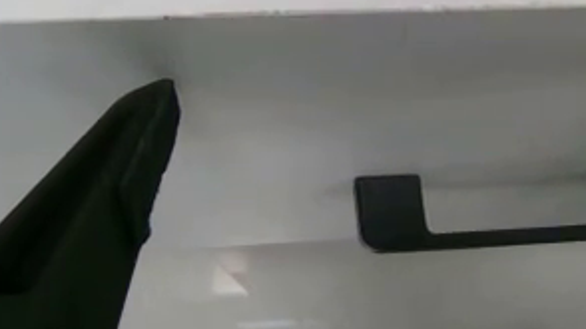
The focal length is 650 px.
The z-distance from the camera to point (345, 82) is 0.135 m.
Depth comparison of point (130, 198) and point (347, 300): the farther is point (347, 300).
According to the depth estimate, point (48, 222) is 0.098 m from the camera.
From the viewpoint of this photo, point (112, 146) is 0.111 m away.
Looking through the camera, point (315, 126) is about 0.158 m away.
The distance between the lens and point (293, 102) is 0.144 m.
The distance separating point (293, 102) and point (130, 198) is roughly 0.046 m.
